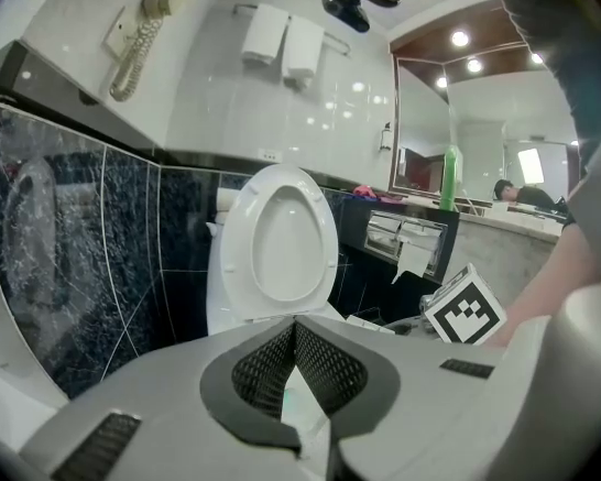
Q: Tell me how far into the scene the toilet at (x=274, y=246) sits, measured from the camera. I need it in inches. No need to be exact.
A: 19 inches
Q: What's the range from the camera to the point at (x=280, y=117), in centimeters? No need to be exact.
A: 58 centimeters
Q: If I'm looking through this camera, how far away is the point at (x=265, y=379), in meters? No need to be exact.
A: 0.07 meters
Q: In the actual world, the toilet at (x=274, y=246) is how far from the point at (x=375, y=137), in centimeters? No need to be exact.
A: 85 centimeters
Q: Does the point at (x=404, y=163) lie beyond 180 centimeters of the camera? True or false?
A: false
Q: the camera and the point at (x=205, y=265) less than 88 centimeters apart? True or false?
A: true
